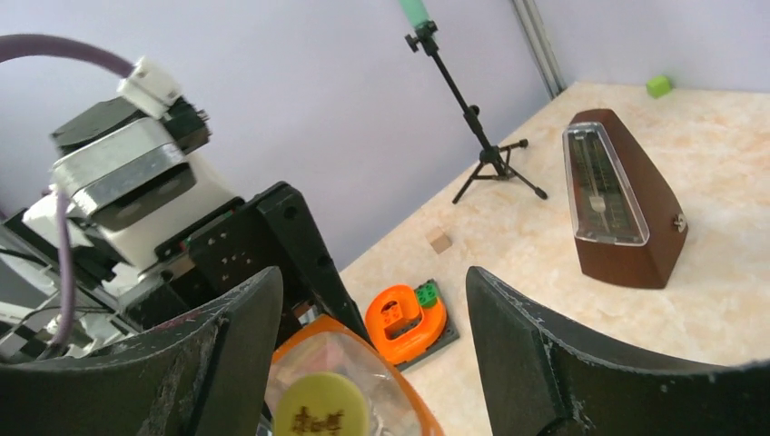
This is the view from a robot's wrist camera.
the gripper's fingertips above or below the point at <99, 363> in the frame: above
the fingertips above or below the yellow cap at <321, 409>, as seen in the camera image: above
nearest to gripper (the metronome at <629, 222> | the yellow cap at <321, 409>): the yellow cap
